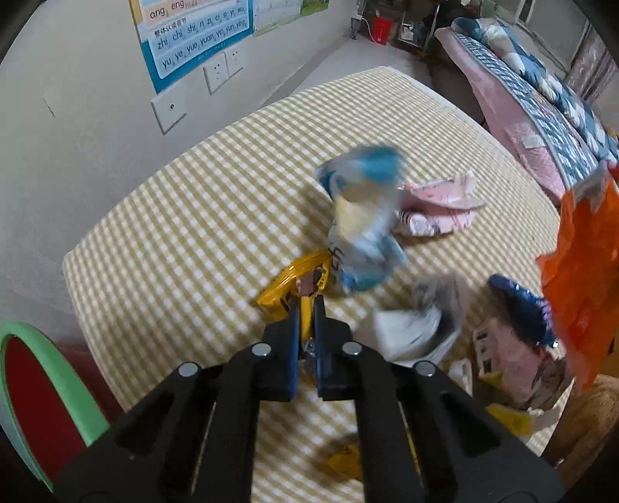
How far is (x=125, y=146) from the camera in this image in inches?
12.92

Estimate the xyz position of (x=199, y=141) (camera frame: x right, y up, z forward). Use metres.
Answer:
(-0.292, 0.278, 0.553)

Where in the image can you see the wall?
(77, 115)

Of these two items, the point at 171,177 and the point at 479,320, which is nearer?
the point at 479,320

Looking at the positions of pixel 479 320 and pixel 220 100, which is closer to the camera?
pixel 479 320

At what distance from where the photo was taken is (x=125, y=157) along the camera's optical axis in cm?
34.0

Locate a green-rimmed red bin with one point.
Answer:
(35, 402)

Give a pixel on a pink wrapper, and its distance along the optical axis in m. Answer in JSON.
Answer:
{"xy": [437, 205], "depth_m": 0.153}

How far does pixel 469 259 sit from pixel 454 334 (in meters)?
0.096

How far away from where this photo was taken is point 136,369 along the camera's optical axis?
4.67 inches

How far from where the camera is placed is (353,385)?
0.064 metres

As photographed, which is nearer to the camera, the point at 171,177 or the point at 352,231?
the point at 352,231

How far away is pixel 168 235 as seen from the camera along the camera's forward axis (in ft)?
0.529

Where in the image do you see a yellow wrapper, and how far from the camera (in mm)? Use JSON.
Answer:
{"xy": [298, 281], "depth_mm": 138}

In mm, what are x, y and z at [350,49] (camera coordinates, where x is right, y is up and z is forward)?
(319, 1468, 1327)

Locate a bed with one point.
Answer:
(541, 96)

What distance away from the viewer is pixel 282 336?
0.285 feet

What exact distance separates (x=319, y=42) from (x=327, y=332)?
1482 millimetres

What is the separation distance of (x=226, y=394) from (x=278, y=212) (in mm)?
138

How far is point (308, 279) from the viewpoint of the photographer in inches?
5.40

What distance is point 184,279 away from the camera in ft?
0.490

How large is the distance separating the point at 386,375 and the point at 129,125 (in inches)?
20.15

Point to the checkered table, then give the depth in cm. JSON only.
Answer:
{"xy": [193, 217], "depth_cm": 16.9}
